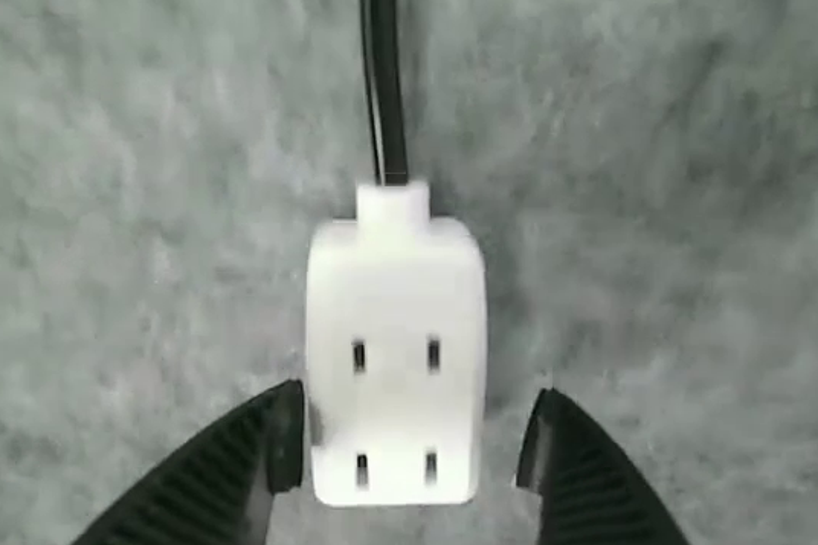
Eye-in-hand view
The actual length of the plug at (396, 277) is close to 2.1 in.
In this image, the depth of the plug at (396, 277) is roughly 4.2 in.
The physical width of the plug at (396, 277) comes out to 1.1 in.
